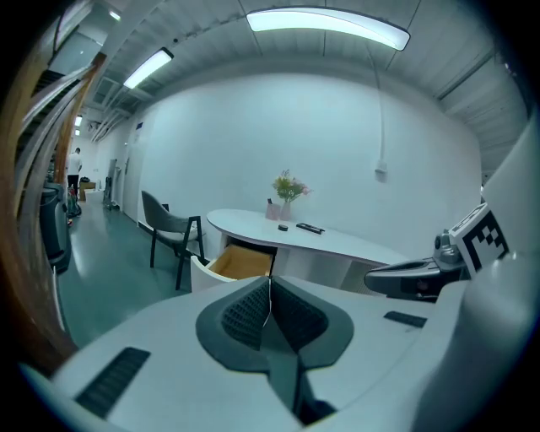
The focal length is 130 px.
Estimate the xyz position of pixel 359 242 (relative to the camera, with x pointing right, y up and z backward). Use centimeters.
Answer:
(60.3, -20.0, -73.7)

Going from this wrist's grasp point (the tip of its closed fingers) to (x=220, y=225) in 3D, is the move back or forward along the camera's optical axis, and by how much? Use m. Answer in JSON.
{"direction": "forward", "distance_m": 0.395}

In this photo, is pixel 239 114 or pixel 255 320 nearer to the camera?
pixel 255 320

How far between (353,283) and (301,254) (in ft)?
1.556

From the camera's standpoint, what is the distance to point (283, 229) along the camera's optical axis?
0.631 m

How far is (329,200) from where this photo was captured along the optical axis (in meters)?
0.965

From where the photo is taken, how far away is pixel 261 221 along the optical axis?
735mm

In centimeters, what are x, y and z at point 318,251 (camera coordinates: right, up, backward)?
(19.7, -15.7, -48.0)

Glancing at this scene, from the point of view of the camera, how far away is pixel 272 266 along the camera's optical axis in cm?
60.2

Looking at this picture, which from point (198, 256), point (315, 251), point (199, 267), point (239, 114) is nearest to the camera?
point (199, 267)

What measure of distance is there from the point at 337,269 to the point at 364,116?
4.596 ft

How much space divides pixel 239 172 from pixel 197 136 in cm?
76.4

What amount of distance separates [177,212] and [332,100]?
80.56 inches

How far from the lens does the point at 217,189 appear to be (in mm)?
1200

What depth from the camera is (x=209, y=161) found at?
1.206 meters

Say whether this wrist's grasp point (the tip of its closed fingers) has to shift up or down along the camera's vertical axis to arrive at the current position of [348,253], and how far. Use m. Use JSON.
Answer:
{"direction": "down", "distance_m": 0.124}

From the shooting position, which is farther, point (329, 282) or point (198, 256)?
point (198, 256)

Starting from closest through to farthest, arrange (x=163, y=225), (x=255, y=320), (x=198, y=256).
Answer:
(x=255, y=320)
(x=163, y=225)
(x=198, y=256)

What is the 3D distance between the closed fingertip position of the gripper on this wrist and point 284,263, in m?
0.620

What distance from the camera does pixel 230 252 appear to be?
628 mm

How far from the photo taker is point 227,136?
1.140 meters

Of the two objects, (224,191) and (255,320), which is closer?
(255,320)

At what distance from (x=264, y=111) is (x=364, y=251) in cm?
137.5

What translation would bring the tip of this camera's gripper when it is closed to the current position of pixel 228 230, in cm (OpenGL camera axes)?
(-16.3, -1.5, -35.7)

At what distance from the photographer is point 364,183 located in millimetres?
887

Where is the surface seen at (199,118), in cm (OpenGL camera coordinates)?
(-83.5, 113.1, -121.6)

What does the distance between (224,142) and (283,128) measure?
60.3 cm
